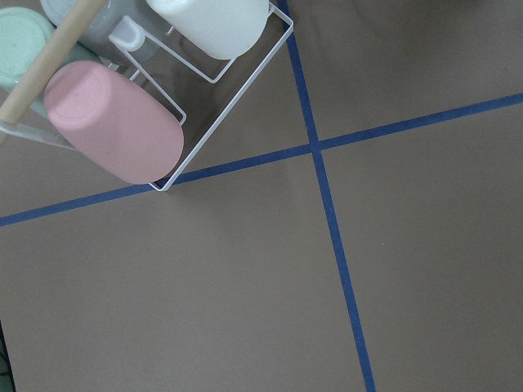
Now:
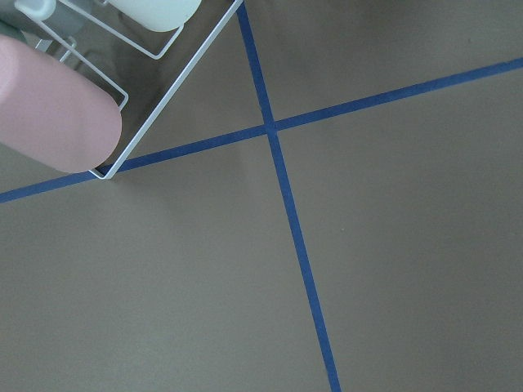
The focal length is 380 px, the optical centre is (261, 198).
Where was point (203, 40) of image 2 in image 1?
[255, 66]
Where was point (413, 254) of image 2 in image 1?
[450, 270]
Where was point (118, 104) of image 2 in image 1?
[179, 122]
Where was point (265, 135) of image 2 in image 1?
[310, 154]
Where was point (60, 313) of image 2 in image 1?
[115, 313]
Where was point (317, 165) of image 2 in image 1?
[358, 182]
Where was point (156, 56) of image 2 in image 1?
[213, 80]
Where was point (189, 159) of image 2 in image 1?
[238, 174]
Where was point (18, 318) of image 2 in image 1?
[77, 316]
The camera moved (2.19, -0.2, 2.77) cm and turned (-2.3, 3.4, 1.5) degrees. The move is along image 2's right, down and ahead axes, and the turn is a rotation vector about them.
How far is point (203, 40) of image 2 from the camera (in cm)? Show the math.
Match in image 1: (255, 66)
Lens distortion: small
Corrected for the turn = (255, 66) rotated by (2.3, -3.4, -1.5) degrees = (228, 49)
Disparity in x = 228 - 203 = 25 px
Pixels from centre = 228 - 261 = -33 px
Depth = (focal length · move right - pixels from centre · move ahead) / disparity = (380 · 2.19 - (-33) · 2.77) / 25 = (832.2 - (-91.41)) / 25 = 923.61 / 25 = 36.9 cm
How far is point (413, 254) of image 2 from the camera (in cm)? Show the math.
Match in image 1: (450, 270)
Lens distortion: small
Corrected for the turn = (450, 270) rotated by (2.3, -3.4, -1.5) degrees = (423, 248)
Disparity in x = 423 - 413 = 10 px
Pixels from centre = 423 - 261 = 162 px
Depth = (focal length · move right - pixels from centre · move ahead) / disparity = (380 · 2.19 - 162 · 2.77) / 10 = (832.2 - 448.74) / 10 = 383.46 / 10 = 38.3 cm
